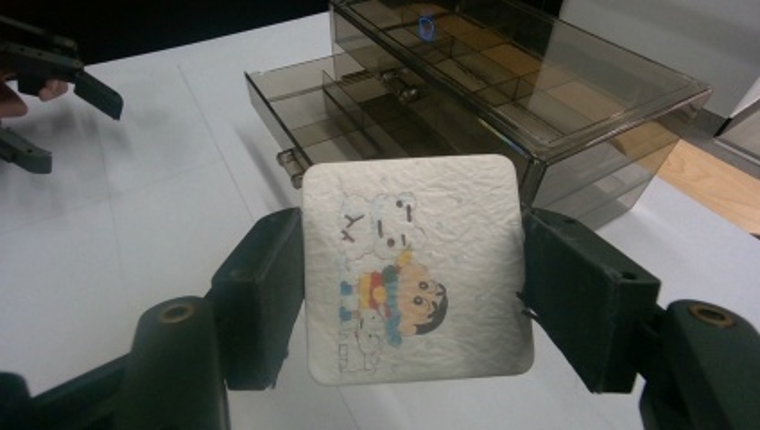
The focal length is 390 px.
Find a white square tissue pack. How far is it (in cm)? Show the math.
Position in the image: (413, 219)
Edges: (408, 160), (422, 378)
Apparent span = √((422 - 408)² + (378 - 160)²) = 218 px
Actual span ≈ 4.9 cm
Depth = focal length · actual span / apparent span = 390 · 4.9 / 218 = 8.8 cm
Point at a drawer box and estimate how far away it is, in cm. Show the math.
Position in the image: (404, 85)
Edges: (253, 72), (681, 132)
Apparent span = √((681 - 253)² + (132 - 72)²) = 432 px
Actual span ≈ 29.2 cm
Depth = focal length · actual span / apparent span = 390 · 29.2 / 432 = 26.4 cm
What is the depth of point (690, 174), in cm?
34.3
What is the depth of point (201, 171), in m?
0.33
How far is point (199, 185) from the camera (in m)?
0.32
